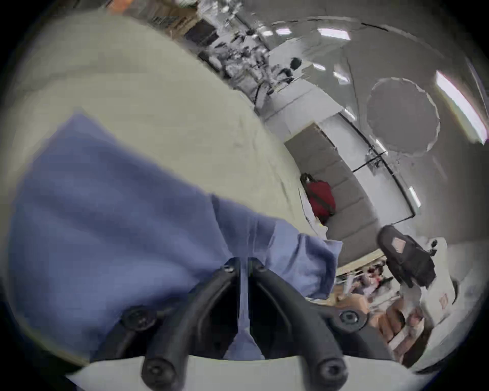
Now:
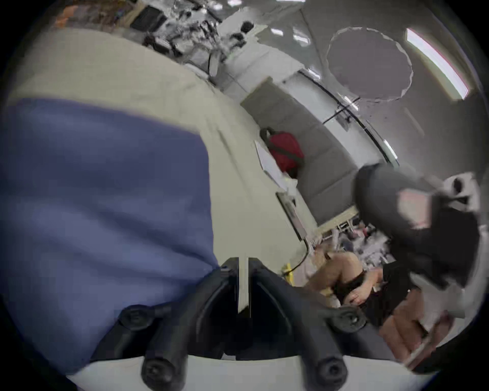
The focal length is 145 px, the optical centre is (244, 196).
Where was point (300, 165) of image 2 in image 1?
[331, 211]
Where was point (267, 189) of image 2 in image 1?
[307, 231]
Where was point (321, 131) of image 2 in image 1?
[352, 183]
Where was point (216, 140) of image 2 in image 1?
[280, 190]
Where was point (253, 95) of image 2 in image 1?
[297, 137]
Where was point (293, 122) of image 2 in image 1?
[330, 171]
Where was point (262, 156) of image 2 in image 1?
[303, 202]
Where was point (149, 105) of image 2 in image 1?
[245, 157]
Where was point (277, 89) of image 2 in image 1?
[320, 136]
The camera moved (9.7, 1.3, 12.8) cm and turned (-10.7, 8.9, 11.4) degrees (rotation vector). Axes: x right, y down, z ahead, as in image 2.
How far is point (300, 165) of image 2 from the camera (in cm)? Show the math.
Match in image 1: (331, 211)
Lens distortion: too large to triangulate
Estimated depth ~ 71.5 cm
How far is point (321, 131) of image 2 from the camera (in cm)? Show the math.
Match in image 1: (352, 183)
Lens distortion: too large to triangulate
Estimated depth ~ 68.9 cm
